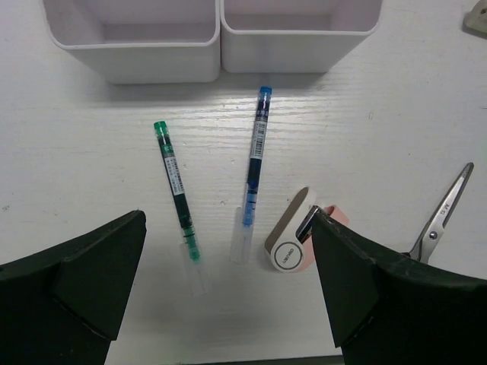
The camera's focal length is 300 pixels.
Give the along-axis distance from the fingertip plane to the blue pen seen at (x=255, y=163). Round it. I'd say 8 cm.
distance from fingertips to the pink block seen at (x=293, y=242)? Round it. The fingertips are 9 cm from the pink block seen at (x=293, y=242).
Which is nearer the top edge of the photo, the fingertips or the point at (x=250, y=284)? The fingertips are closer to the top edge than the point at (x=250, y=284).
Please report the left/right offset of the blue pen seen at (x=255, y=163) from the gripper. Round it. Approximately 2 cm to the right.
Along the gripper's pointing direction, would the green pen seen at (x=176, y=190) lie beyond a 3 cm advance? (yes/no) yes
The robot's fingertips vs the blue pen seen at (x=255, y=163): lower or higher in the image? The robot's fingertips are lower in the image.
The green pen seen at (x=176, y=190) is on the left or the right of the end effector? That's left.
